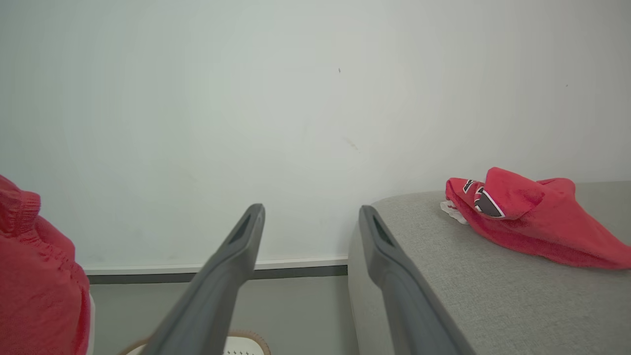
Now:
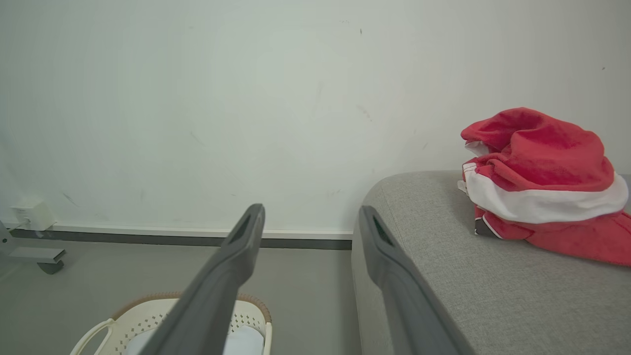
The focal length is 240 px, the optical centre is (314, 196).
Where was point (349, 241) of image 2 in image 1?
[344, 266]
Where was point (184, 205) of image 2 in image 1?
[178, 241]
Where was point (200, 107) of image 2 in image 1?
[192, 146]
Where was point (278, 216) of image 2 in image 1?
[272, 246]
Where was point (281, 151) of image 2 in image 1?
[272, 183]
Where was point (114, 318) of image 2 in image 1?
out of view
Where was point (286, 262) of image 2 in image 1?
[283, 292]
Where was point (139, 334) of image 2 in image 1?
out of view
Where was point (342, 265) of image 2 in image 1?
[339, 290]
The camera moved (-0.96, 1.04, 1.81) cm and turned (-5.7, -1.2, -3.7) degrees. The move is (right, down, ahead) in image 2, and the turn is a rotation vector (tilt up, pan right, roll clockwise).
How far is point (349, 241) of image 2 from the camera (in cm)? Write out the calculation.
In image 1: (344, 266)
Lens distortion: small
With the camera's turn undone = (344, 266) rotated by (5.7, 1.2, 3.7) degrees = (345, 243)
Disparity in x = 345 - 349 = -4 px, too small to triangulate
Estimated depth ≈ 75.8 cm
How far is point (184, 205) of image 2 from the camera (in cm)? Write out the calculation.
In image 1: (178, 241)
Lens distortion: small
With the camera's turn undone = (178, 241) rotated by (5.7, 1.2, 3.7) degrees = (184, 208)
Disparity in y = 208 - 205 = 3 px, too small to triangulate
Estimated depth ≈ 72.5 cm
